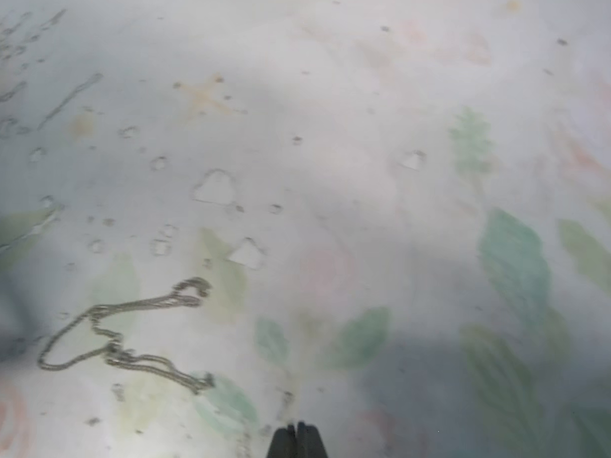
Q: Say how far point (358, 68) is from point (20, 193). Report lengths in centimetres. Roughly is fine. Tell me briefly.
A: About 19cm apart.
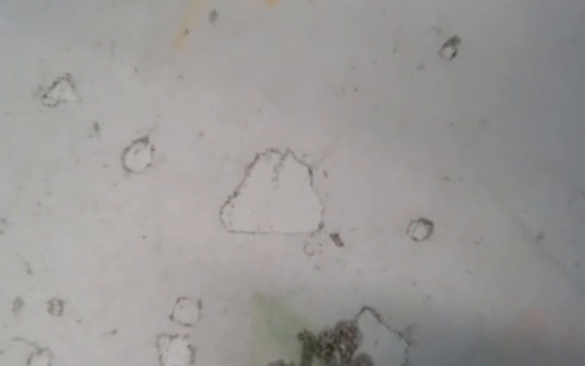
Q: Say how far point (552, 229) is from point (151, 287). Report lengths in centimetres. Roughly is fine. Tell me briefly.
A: About 9cm apart.
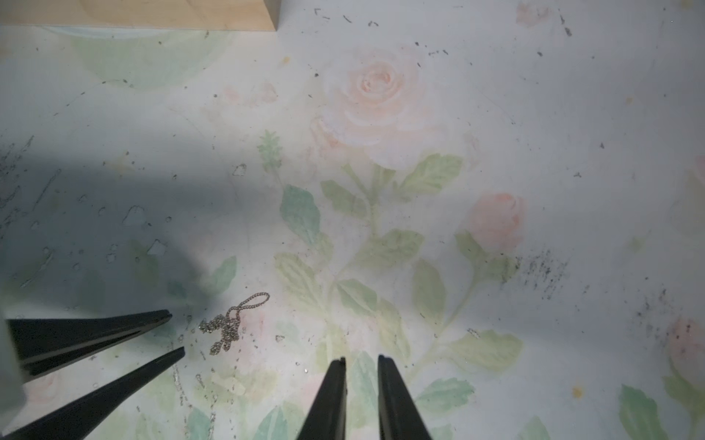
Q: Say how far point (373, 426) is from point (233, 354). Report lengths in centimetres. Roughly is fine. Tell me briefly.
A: About 12cm apart.
